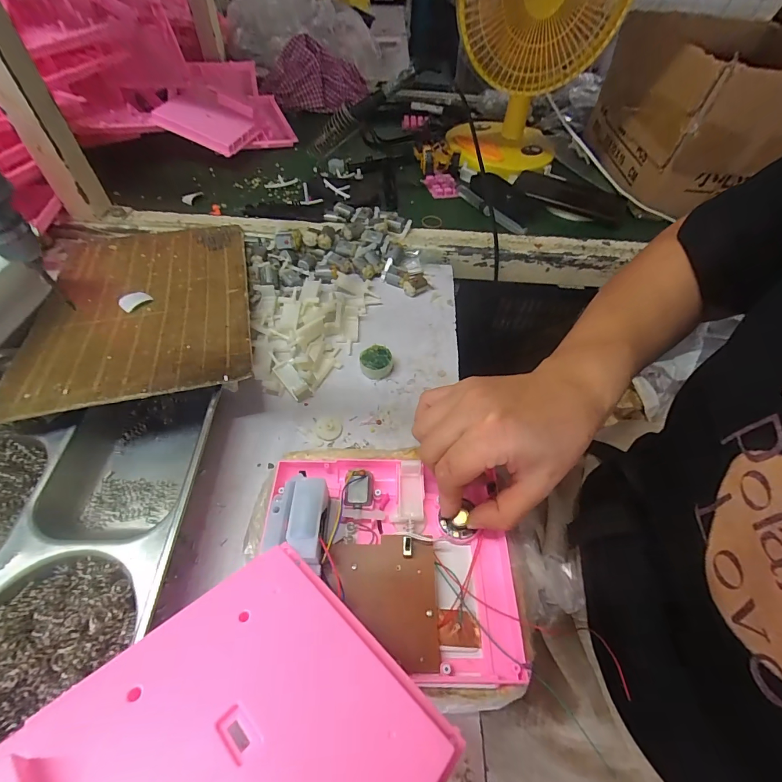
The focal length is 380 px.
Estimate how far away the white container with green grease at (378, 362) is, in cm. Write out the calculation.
Edges: (376, 344), (376, 380)
Real size ≈ 3.6 cm
Size in the image = 380 − 344 = 36 px
Distance from the camera = focal length × real size / size in the image = 380 × 3.6 / 36 = 38.0 cm
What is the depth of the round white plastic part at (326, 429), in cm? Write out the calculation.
Edges: (314, 429), (342, 429)
Real size ≈ 2.6 cm
Size in the image = 342 − 314 = 28 px
Distance from the camera = focal length × real size / size in the image = 380 × 2.6 / 28 = 35.3 cm
